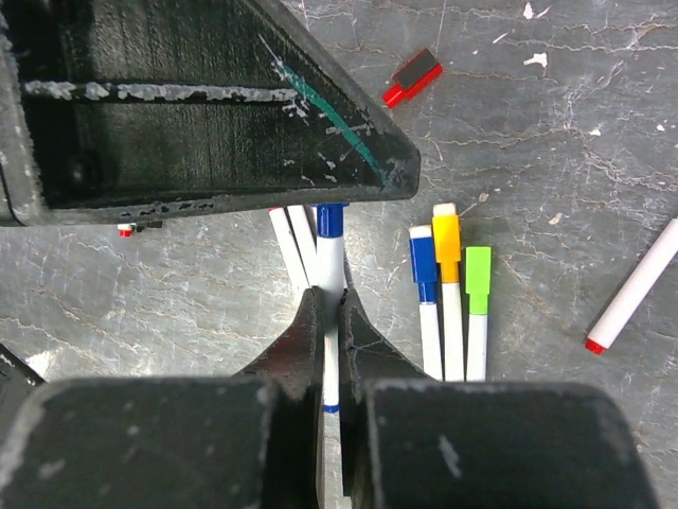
Check: the spot at (378, 190) nearer than 7.6 cm to camera? Answer yes or no.
Answer:
No
Quick one: the spot at (87, 351) or the spot at (494, 385), which is farther out from the camera?
Answer:
spot at (87, 351)
Could you estimate how far the spot at (298, 133) is from the camera? (Unit: cm)
Answer:
9.1
distance from camera to the spot at (35, 287)? (Unit: cm)
Answer:
32.9
Which one is closer up, the spot at (406, 51) or the spot at (397, 421)?
Answer:
spot at (397, 421)
Compute the norm of the vector from the spot at (378, 190) to the spot at (397, 421). (Unit: cm)
Answer:
7.2
